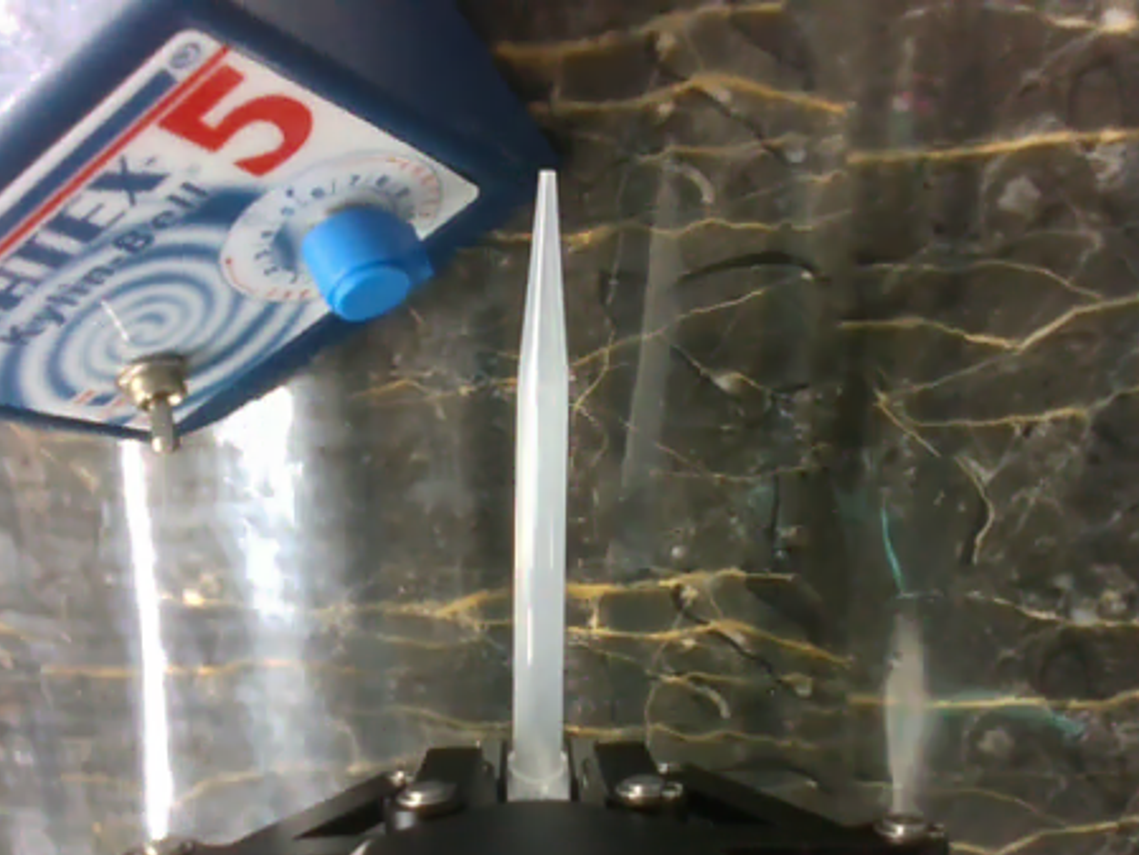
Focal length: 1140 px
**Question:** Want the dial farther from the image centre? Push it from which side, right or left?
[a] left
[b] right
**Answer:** b

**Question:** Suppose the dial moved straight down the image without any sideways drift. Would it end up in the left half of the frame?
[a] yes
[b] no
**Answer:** a

